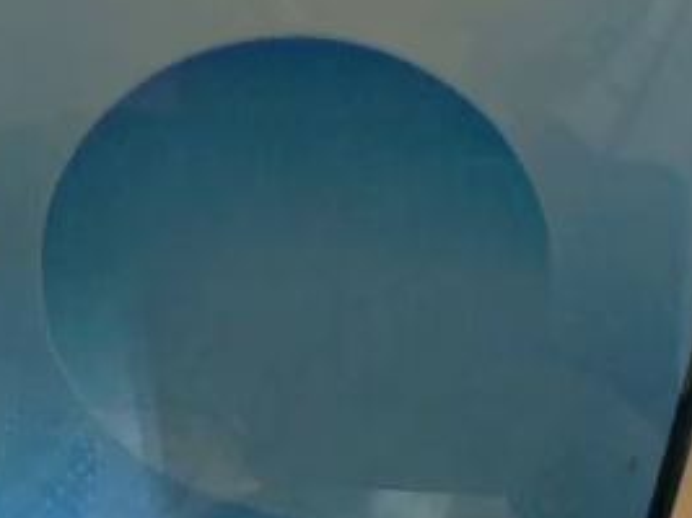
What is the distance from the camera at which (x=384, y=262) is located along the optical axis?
0.247 feet

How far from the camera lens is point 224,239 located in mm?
74

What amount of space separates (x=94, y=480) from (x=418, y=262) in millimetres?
38

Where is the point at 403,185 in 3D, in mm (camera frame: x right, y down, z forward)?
(5, -6, 73)

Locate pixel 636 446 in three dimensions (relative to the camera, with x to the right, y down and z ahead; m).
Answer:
(0.029, 0.019, 0.084)

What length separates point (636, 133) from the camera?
0.074 m

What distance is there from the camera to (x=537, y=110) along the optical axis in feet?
0.237

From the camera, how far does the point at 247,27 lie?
2.66 inches

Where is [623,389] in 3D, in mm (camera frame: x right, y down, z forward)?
(26, 13, 82)

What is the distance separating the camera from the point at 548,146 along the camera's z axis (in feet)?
0.240

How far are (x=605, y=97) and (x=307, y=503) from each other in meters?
0.047

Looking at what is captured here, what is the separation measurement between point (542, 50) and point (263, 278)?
0.030 meters

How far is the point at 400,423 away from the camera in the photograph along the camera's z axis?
81mm

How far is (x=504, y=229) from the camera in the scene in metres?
0.075

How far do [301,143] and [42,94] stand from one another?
2.2 centimetres

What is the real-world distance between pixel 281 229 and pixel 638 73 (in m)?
0.033

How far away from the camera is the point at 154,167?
0.071m
